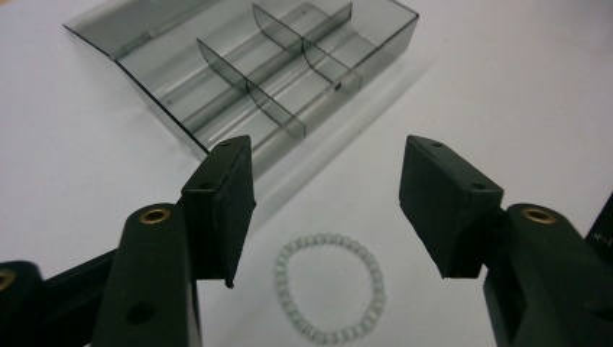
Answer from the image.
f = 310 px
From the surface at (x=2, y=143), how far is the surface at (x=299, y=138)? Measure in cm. Looks like 22.4cm.
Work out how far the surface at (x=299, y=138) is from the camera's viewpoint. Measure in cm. That's 22.1cm.
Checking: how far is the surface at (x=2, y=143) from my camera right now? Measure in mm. Its depth is about 234mm.
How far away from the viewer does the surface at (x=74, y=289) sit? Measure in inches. Depth: 2.6in.
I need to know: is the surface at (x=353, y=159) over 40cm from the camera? No.
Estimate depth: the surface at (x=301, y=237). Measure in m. It's roughly 0.198m from the lens.
